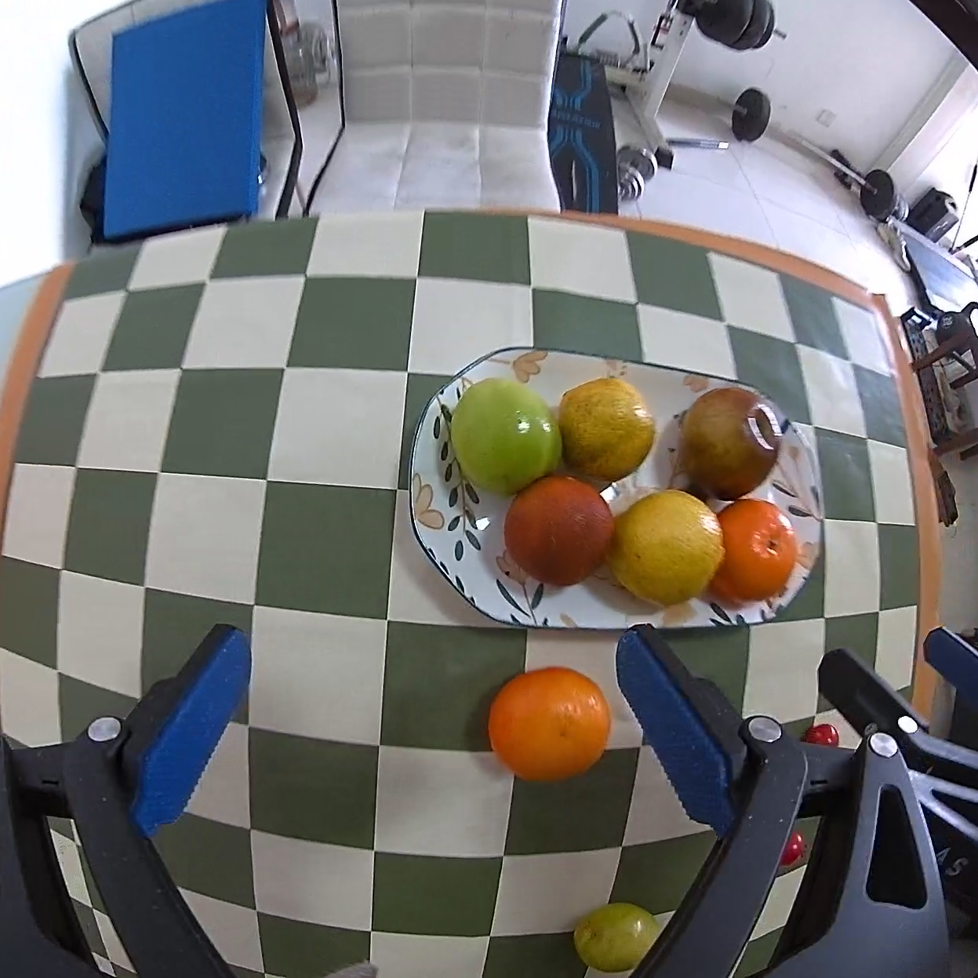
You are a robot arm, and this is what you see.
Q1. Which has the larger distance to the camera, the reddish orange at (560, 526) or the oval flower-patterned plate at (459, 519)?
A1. The oval flower-patterned plate.

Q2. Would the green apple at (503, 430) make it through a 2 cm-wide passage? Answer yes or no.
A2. No.

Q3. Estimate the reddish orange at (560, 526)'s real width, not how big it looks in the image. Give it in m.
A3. Around 0.052 m.

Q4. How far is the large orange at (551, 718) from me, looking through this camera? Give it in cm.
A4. Around 20.4 cm.

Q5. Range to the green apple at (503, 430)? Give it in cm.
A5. Around 22.3 cm.

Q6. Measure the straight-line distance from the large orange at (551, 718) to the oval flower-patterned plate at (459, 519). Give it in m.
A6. Around 0.115 m.

